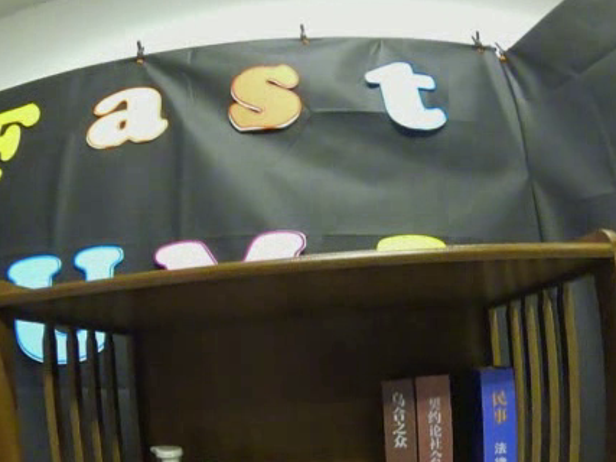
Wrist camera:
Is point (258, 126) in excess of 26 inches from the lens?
Yes.
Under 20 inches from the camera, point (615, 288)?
Yes.
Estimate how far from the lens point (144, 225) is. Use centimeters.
110.4 centimeters.
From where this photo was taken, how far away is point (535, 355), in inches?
19.3 inches.
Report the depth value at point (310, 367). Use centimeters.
65.4 centimeters.
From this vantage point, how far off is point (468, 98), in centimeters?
127.9 centimeters.
